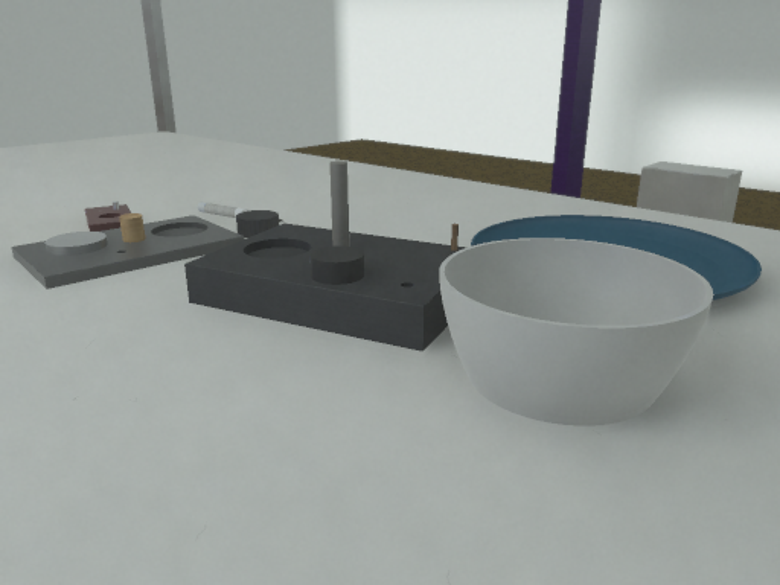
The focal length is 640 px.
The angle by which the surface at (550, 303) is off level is 70°.
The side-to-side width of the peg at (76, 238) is 40 mm.
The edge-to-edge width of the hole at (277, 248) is 43 mm.
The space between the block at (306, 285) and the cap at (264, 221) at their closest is 54 mm.
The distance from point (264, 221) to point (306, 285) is 187 mm.
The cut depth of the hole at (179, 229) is 5 mm.
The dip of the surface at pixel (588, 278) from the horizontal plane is 76°.
